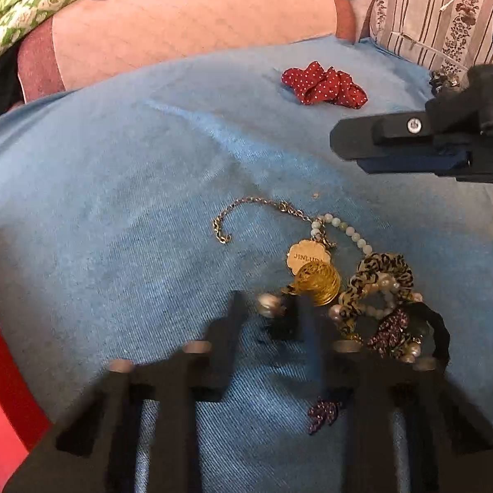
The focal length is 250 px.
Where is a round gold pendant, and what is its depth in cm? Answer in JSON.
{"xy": [302, 252], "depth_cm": 14.6}
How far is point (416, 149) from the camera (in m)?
0.08
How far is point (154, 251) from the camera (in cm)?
13.8
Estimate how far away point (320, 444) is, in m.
0.09
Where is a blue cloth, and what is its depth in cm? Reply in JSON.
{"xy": [89, 196], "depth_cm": 15.4}
